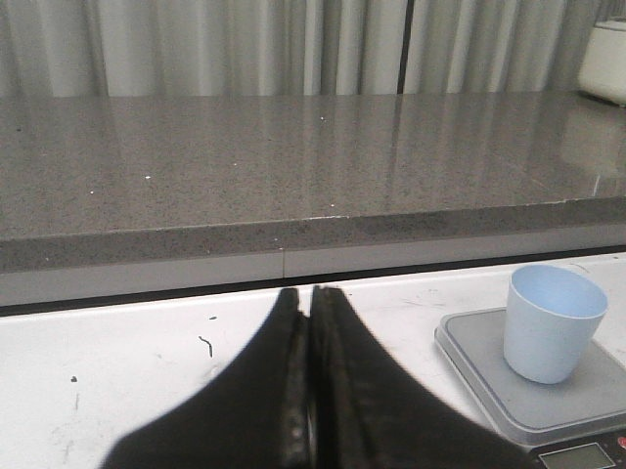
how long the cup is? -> 10.2 cm
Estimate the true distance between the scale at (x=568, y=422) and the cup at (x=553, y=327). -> 7.9 cm
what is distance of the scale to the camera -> 38.5 cm
